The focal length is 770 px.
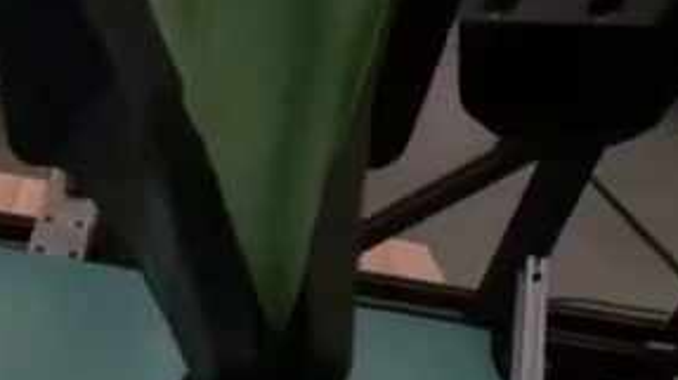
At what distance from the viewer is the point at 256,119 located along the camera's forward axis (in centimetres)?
9.0

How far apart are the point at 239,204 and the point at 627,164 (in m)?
4.54

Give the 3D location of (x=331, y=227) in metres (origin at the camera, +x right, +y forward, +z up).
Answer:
(-0.001, 0.092, -0.005)

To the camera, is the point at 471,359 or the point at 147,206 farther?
the point at 471,359

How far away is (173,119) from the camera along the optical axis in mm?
95

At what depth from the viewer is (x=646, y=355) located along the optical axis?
2.743 feet

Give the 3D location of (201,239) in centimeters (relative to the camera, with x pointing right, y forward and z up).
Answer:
(-1.6, 8.9, -0.6)

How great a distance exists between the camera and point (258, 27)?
0.09 metres

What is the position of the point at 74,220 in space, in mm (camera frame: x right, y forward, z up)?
(-260, 724, -28)

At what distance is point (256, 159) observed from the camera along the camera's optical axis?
0.09 meters

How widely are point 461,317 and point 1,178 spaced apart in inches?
19.73

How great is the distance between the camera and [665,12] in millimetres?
160

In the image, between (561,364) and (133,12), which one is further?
(561,364)

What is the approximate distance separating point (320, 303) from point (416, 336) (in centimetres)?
67.3

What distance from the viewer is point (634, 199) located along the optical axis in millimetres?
3946

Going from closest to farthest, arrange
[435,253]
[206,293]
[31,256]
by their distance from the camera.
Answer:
[206,293] → [31,256] → [435,253]

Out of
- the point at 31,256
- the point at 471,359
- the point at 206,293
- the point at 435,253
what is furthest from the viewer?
the point at 435,253

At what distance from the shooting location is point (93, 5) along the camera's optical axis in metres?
0.10

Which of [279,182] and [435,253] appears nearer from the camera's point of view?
[279,182]

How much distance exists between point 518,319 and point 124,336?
364mm

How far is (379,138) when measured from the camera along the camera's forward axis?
0.485 feet

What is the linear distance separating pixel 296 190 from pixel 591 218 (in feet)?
12.07

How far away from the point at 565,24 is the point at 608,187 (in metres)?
3.99
